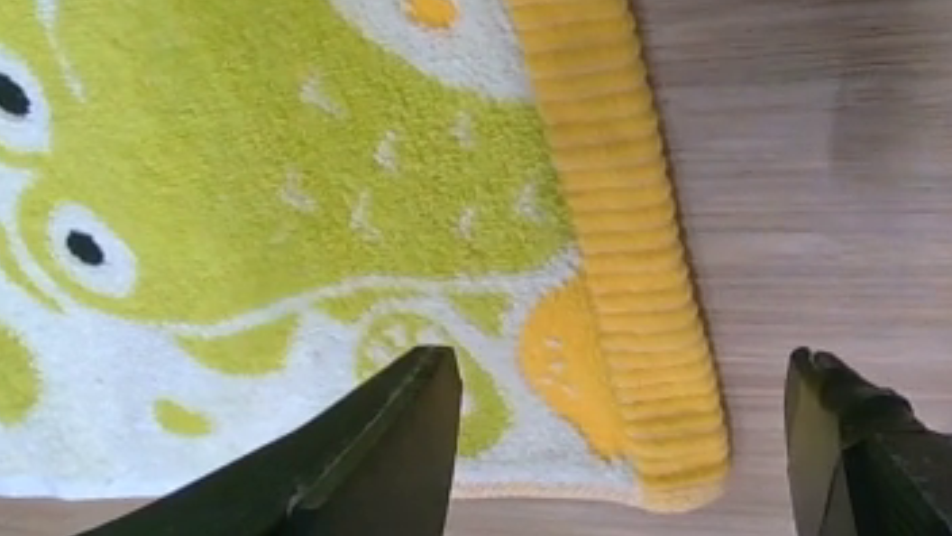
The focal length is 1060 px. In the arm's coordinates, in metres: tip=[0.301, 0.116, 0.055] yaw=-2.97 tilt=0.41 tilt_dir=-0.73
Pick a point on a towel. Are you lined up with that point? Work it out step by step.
Towel: at (209, 74)
Spot straight below the gripper: (681, 225)
Gap right in the picture ≈ -0.088 m
Gap up in the picture ≈ 0.017 m
Picture right, in the arm's axes = (cos(yaw), sin(yaw)) = (cos(-2.97), sin(-2.97)) = (-0.985, -0.171)
Picture up, in the arm's axes = (-sin(yaw), cos(yaw)) = (0.171, -0.985)
Move = gap right × picture right + gap up × picture up = -0.088 × (-0.985, -0.171) + 0.017 × (0.171, -0.985) = (0.090, -0.002) m
Goal = tip + move = (0.301, 0.116) + (0.090, -0.002) = (0.391, 0.114) m
Distance to move = √(0.090² + (-0.002)²) = 0.090 m
Lined up (within 0.02 m)? 0.090 ≥ 0.02, so no
